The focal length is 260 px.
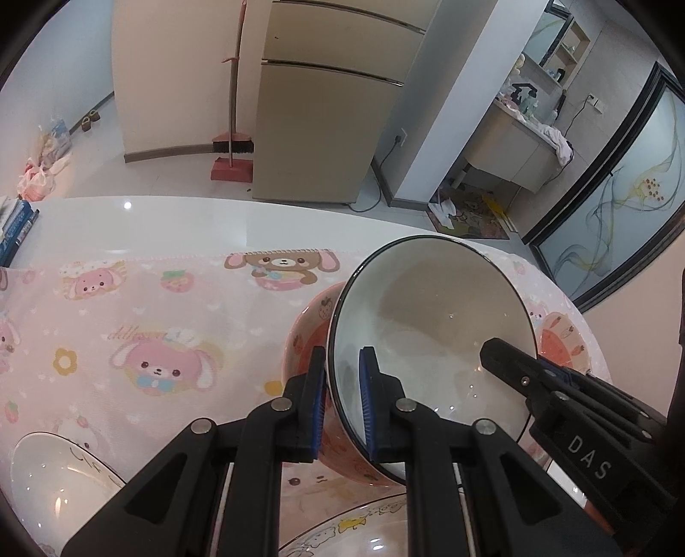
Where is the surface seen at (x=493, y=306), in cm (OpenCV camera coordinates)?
(9.0, 1.1, 13.7)

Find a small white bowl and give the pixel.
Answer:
(51, 484)

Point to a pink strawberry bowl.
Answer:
(306, 343)

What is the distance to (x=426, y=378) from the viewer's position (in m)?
0.14

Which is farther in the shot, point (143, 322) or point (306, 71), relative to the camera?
point (306, 71)

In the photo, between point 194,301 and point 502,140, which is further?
point 502,140

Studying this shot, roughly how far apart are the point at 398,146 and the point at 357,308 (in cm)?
140.2

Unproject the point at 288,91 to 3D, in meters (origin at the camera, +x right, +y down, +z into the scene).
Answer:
(-0.180, -0.670, 0.711)

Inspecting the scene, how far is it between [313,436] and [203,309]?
0.15 meters

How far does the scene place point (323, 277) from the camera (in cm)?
22.4

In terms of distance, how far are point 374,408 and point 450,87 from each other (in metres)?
1.23

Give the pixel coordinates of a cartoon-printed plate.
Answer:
(368, 527)

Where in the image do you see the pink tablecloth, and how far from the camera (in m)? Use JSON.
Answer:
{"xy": [150, 309], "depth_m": 0.167}

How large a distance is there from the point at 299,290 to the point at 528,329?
0.17 meters

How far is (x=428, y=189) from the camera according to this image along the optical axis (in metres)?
1.35

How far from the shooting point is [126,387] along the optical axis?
133 mm

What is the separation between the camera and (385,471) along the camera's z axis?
0.257ft

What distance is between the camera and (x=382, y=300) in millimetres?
145

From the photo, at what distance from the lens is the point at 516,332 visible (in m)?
0.12

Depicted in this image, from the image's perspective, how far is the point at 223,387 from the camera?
0.518 feet

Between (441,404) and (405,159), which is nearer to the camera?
(441,404)
